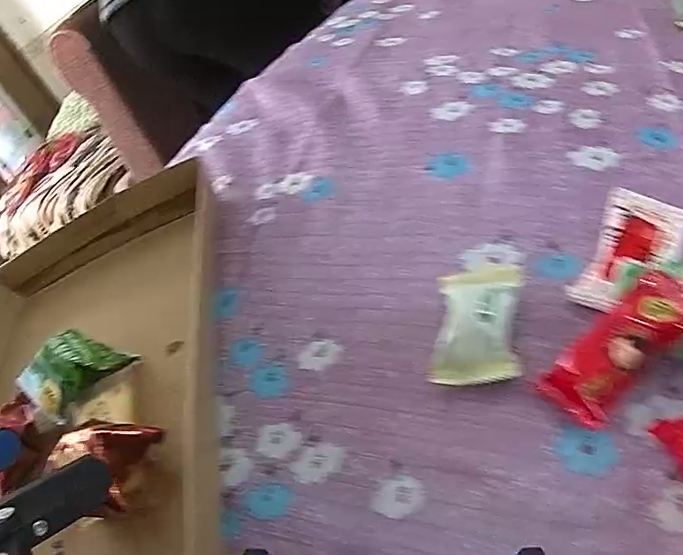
Q: Give the depth of the surface at (344,19) relative to the camera. Give it in m. No need to be exact.
A: 0.59
Q: Give the depth of the surface at (89,182) relative to the camera. Give it in m. No need to be exact.
A: 1.76
Q: Give the depth of the surface at (438,293) relative to the camera. Give it in m. No need to be exact.
A: 0.25
Q: Give the depth of the surface at (505,10) relative to the camera. Give it in m. No need to be exact.
A: 0.47
Q: Give the depth of the surface at (565,68) relative to the camera. Give it in m. No need to be exact.
A: 0.35
Q: Give the depth of the surface at (610,119) relative to the camera. Give it in m. No need to be exact.
A: 0.29
Q: Depth estimate for the surface at (309,254), please. Give it in m. No need to be exact.
A: 0.31
